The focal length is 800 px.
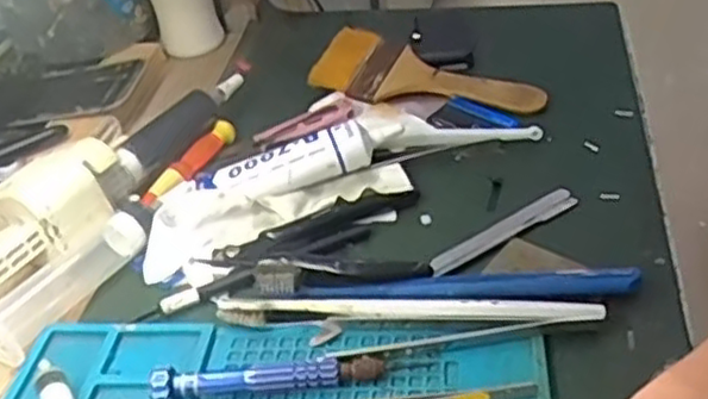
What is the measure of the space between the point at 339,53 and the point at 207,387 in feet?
0.957

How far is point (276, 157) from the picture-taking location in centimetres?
47.7

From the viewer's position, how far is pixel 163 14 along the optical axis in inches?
24.97

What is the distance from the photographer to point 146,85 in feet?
1.910

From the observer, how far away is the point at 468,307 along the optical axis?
0.375 meters

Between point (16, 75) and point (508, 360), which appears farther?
point (16, 75)

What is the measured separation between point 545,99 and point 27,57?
38.9cm

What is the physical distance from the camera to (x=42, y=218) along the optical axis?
1.416 ft

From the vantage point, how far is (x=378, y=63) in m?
0.573

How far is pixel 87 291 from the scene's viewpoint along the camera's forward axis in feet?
1.428

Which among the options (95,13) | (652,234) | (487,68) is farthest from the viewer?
(487,68)

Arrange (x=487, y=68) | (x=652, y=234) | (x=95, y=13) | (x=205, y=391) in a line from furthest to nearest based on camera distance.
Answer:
(x=487, y=68), (x=95, y=13), (x=652, y=234), (x=205, y=391)

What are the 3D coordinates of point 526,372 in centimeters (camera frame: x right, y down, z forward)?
(7.8, 7.8, 36.0)

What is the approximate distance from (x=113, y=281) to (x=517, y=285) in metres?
0.217

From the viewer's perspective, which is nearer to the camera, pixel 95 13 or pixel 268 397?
pixel 268 397

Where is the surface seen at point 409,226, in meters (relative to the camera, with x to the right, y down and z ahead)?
(0.032, 0.015, 0.454)

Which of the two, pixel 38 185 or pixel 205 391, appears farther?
pixel 38 185

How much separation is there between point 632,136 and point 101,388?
0.339 metres

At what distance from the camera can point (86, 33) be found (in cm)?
61.9

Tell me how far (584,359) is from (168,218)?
0.238 metres

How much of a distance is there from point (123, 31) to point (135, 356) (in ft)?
1.057

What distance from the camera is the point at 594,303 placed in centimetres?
37.2

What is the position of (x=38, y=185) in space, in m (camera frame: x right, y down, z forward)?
(-0.167, -0.008, 0.436)
